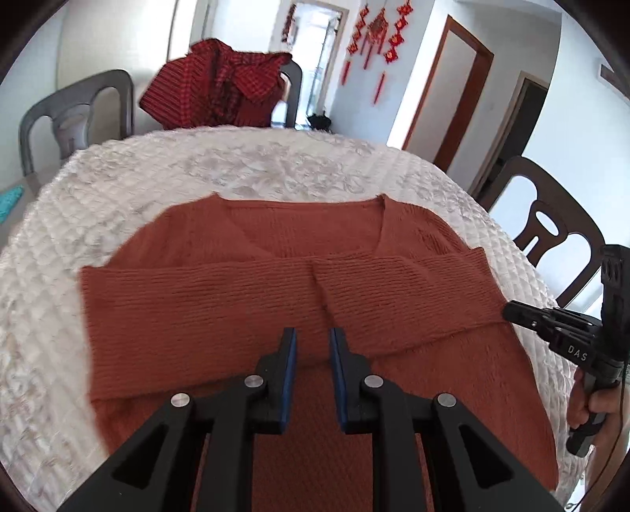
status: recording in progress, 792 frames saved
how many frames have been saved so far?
792 frames

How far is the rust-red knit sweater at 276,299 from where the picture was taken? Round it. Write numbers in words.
Sixteen centimetres.

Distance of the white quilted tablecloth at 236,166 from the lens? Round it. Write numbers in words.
Twenty-nine centimetres.

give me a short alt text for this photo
robot gripper facing a folded sweater on a table

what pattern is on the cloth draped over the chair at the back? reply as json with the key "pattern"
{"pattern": "checked"}

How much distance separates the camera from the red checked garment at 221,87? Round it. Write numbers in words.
Forty-eight centimetres.

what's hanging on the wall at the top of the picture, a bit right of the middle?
those are red hanging decorations with tassels.

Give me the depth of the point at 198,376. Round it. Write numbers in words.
Eleven centimetres.

